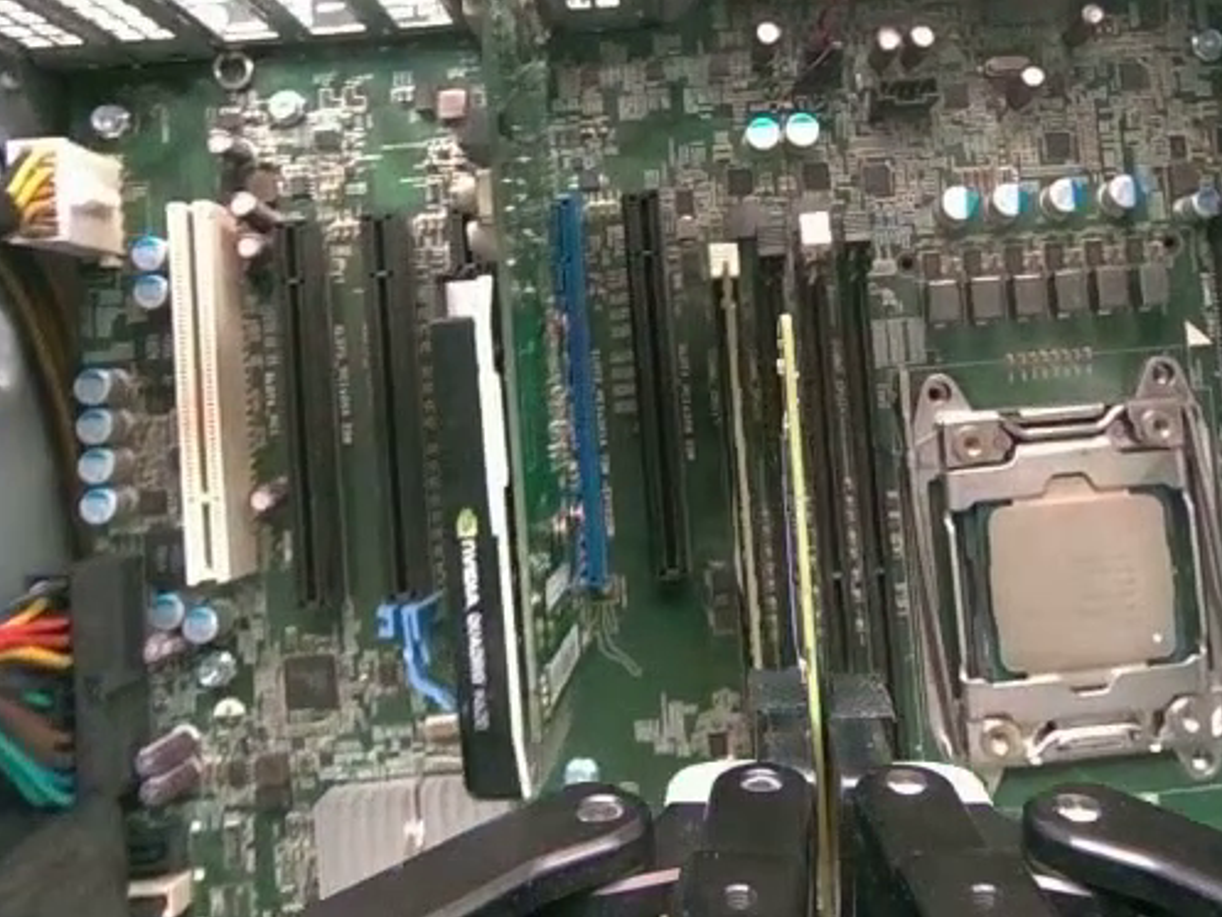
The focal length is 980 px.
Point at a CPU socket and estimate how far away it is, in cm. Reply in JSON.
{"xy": [1078, 588], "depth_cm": 22.9}
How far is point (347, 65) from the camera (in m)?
0.236
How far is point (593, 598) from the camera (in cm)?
23.1
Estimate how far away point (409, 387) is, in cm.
23.0
